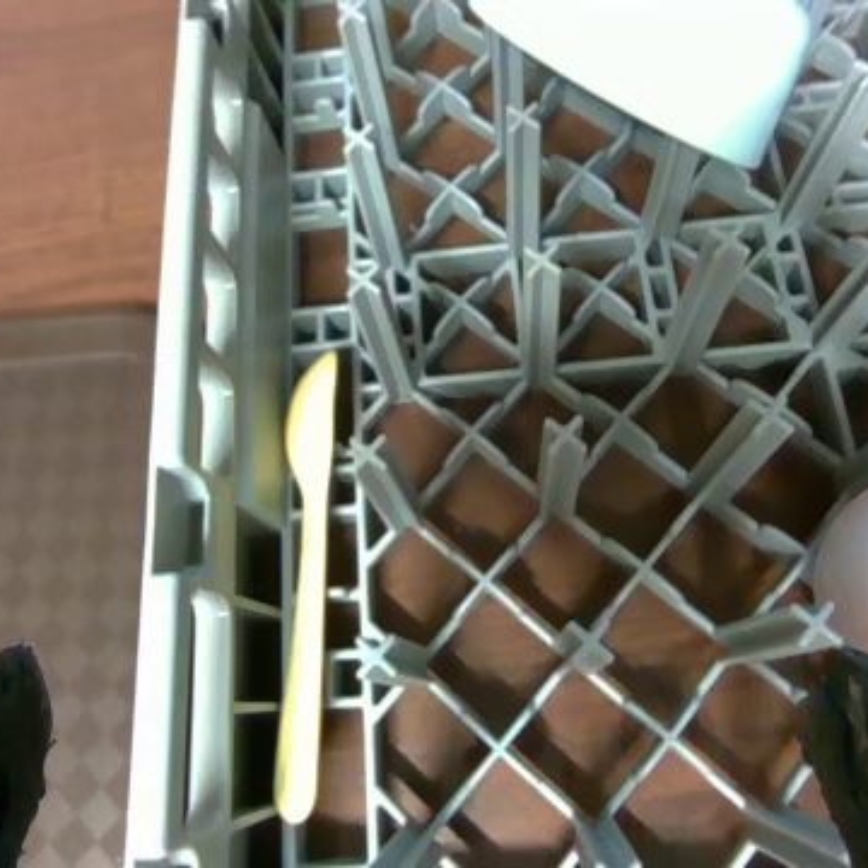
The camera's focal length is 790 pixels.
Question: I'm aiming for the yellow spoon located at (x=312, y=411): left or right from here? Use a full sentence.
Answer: To bring the tool in line with the yellow spoon located at (x=312, y=411), nudge it left.

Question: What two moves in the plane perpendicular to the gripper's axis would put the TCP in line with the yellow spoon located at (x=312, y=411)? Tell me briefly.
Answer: You'd move 3.9 centimeters to the left and 3.8 centimeters down.

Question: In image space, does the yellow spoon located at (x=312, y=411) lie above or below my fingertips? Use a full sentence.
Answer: In the image, the yellow spoon located at (x=312, y=411) is above the fingertips.

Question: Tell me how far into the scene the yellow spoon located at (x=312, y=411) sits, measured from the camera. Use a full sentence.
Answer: Seen from the camera, the yellow spoon located at (x=312, y=411) lies at a depth of 27.9 centimeters.

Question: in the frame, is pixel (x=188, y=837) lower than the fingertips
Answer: Yes.

